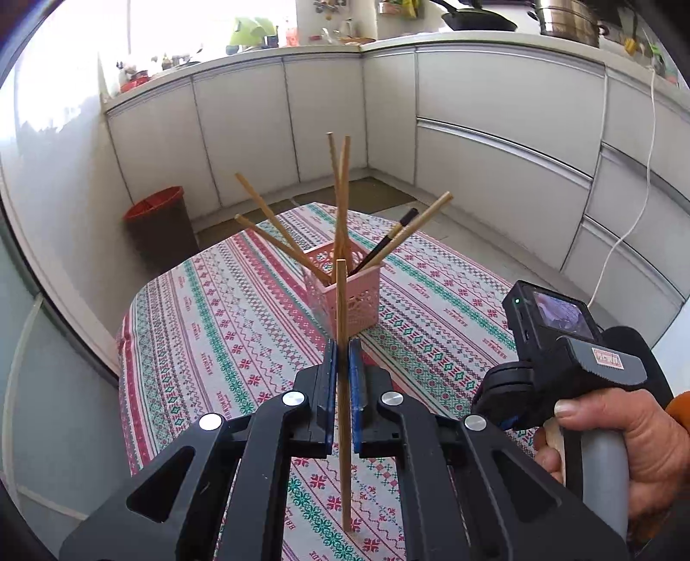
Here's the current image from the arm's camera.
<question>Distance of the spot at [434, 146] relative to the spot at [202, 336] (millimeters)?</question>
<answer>approximately 1006 mm</answer>
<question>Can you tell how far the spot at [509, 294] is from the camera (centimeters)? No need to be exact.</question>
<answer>approximately 19 cm</answer>
